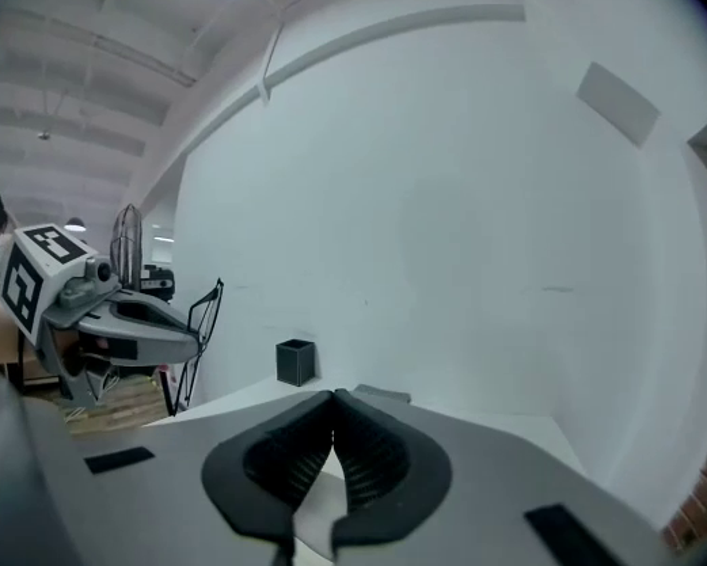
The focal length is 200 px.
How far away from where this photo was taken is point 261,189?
806mm

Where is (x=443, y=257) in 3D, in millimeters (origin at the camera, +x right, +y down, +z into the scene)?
(232, -66, 514)

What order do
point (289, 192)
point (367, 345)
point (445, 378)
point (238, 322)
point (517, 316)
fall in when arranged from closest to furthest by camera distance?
point (517, 316) < point (445, 378) < point (367, 345) < point (289, 192) < point (238, 322)

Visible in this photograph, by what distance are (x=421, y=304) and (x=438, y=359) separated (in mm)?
151

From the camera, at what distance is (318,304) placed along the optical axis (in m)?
0.666

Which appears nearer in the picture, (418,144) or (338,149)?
(418,144)

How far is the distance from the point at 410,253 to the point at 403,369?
0.322 m

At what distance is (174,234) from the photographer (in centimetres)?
125.6

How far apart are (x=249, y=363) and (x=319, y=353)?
40.3 centimetres

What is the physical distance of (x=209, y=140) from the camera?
3.596 ft

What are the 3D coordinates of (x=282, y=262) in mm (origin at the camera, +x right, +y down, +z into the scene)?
(-263, -77, 735)

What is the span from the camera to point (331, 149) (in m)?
0.660

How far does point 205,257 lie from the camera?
99.9 centimetres

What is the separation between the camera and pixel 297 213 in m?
0.712

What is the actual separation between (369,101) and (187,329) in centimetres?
85.7

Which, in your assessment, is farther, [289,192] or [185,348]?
[289,192]

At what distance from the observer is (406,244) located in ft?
1.818
